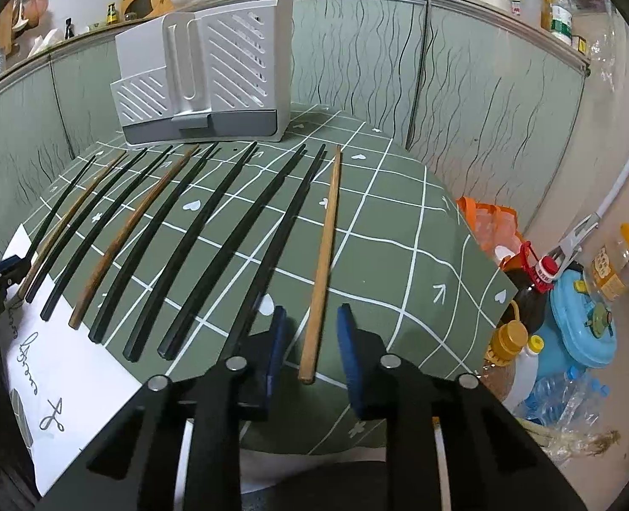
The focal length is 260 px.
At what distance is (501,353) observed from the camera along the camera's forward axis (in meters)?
0.26

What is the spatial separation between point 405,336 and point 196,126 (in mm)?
302

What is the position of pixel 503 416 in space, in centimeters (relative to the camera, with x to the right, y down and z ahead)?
(5.3, 4.5, 4.8)

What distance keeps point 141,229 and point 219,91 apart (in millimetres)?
175

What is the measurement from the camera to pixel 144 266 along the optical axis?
5.85 inches

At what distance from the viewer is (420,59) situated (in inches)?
17.15

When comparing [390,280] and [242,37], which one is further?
[242,37]

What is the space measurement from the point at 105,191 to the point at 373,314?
0.946 ft

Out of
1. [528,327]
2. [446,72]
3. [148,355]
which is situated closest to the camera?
[148,355]

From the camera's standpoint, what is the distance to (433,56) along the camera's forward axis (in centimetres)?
41.6

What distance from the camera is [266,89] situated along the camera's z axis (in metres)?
0.23

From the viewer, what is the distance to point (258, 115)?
256 mm

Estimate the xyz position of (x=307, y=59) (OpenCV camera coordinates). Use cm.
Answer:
(-1.6, -51.3, 54.5)

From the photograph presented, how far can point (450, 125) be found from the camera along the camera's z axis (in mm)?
515

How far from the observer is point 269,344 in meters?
0.09

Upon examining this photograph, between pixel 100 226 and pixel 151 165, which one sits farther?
pixel 151 165

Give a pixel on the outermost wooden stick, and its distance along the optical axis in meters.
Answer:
(323, 257), 0.160 meters

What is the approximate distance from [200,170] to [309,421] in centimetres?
23.4
